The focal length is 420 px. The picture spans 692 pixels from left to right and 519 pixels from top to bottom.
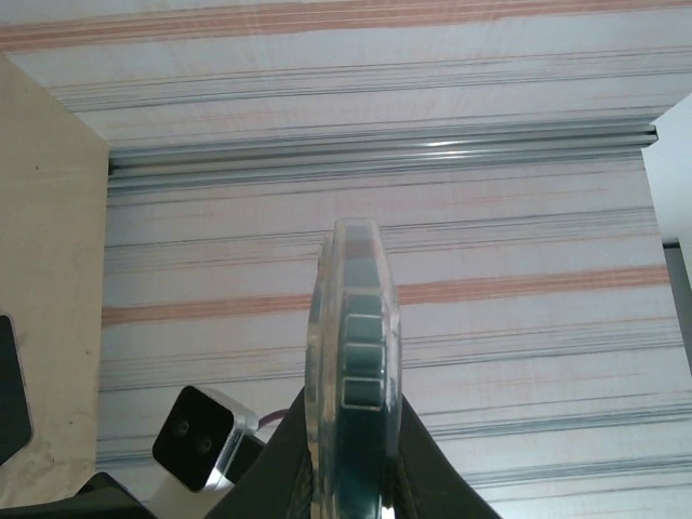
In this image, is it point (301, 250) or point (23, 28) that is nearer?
point (23, 28)

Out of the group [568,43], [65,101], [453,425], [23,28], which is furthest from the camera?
[453,425]

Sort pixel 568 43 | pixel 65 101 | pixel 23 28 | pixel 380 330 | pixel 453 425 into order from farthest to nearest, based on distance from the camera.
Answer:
1. pixel 453 425
2. pixel 65 101
3. pixel 568 43
4. pixel 23 28
5. pixel 380 330

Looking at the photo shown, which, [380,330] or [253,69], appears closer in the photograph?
[380,330]

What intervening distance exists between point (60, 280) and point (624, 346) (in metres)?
0.862

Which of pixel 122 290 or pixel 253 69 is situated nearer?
pixel 253 69

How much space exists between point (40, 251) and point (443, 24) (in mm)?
549

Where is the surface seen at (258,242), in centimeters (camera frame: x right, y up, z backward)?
(-14.2, 2.4, -72.5)

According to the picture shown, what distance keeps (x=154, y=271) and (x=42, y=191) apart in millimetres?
228

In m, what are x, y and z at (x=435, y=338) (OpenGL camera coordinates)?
(0.155, -0.136, -0.699)

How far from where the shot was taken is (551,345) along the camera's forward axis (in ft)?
2.294

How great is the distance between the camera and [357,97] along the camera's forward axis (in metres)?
0.611

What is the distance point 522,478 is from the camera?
65.8 centimetres

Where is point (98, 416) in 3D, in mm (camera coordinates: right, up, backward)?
(-387, -255, -664)

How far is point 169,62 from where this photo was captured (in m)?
0.507

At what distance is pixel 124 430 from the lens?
0.660 meters

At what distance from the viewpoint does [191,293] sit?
0.706 meters

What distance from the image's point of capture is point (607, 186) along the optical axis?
2.469 ft

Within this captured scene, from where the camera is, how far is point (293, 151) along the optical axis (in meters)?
0.731

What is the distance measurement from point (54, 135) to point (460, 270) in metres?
0.633

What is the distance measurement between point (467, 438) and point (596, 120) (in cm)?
58.0

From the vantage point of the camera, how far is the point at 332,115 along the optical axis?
649mm

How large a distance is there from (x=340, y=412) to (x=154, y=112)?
25.52 inches
